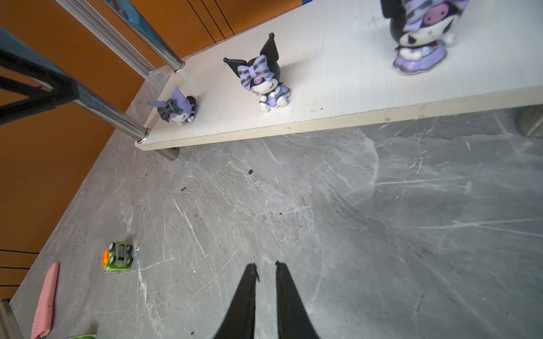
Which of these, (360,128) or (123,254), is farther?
(123,254)

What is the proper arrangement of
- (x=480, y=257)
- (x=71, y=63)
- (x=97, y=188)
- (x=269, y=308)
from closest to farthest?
(x=480, y=257)
(x=269, y=308)
(x=97, y=188)
(x=71, y=63)

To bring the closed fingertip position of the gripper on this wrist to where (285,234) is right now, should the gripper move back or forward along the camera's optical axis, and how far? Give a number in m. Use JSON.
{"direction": "forward", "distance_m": 0.114}

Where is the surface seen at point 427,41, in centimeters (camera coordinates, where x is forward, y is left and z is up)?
(12.1, -10.4, 7.3)

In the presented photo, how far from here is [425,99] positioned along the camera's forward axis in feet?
0.441

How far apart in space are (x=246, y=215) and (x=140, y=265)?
0.633ft

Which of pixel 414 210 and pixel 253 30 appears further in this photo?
pixel 253 30

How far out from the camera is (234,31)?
21.07 inches

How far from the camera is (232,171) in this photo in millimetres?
286

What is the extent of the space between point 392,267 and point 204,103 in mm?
283

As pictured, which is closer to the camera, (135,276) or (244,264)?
(244,264)

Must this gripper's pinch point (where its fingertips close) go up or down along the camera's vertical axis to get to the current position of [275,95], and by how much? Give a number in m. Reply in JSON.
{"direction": "up", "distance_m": 0.115}

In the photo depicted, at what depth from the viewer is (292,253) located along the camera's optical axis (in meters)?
0.196

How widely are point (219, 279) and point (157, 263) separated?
0.119 m

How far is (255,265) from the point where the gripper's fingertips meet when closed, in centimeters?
12.6

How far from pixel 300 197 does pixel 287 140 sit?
81 mm

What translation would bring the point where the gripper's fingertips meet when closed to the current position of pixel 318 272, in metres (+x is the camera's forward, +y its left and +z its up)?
(0.084, -0.051, -0.045)

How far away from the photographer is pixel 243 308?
0.215 ft

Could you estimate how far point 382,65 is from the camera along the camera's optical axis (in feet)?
0.537

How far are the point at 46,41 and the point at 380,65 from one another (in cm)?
81.7

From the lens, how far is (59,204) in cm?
52.8

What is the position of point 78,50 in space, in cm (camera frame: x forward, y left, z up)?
(57.1, 56.2, 32.1)

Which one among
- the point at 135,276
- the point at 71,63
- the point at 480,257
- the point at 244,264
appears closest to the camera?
the point at 480,257

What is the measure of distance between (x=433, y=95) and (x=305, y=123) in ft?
0.307

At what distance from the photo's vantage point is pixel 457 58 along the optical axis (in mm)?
136

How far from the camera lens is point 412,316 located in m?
0.138

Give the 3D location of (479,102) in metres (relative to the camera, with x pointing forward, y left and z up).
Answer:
(0.123, -0.139, 0.038)
